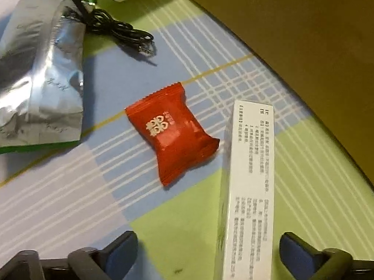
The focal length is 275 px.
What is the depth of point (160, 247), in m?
0.166
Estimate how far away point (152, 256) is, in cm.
16.4
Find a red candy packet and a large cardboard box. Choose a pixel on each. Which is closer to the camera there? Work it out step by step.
Red candy packet: at (172, 133), depth ~ 18.0 cm
Large cardboard box: at (356, 45), depth ~ 12.4 cm
Compare the depths: 12.4 < 18.0
Answer: large cardboard box
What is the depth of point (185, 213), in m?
0.175
